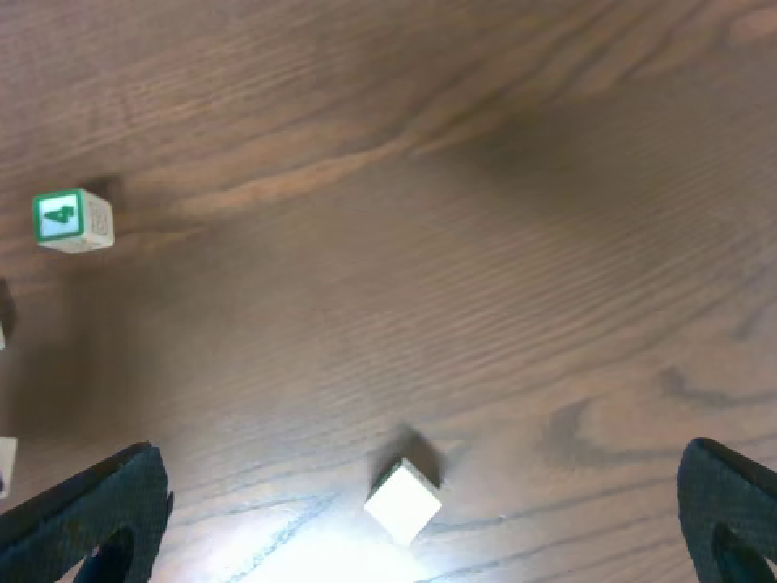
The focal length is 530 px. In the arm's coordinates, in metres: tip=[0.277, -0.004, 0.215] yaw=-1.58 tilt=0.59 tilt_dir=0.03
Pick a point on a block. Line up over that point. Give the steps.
Block: pixel (72, 211)
Where the gripper would land: (424, 407)
Offset right in the image ~ -0.207 m
Offset up in the image ~ 0.113 m
Image right, in the arm's axes = (cos(yaw), sin(yaw)) = (cos(-1.58), sin(-1.58)) = (-0.009, -1.000)
Image up, in the arm's axes = (-sin(yaw), cos(yaw)) = (1.000, -0.009)
Move = offset right * image right + offset up * image up = -0.207 * (-0.009, -1.000) + 0.113 * (1.000, -0.009) = (0.115, 0.206) m
Target = tip + move = (0.277, -0.004) + (0.115, 0.206) = (0.392, 0.202) m
Distance to move = sqrt(0.115**2 + 0.206**2) = 0.236 m
Lined up before moving (within 0.02 m)? 0.236 >= 0.02, so no
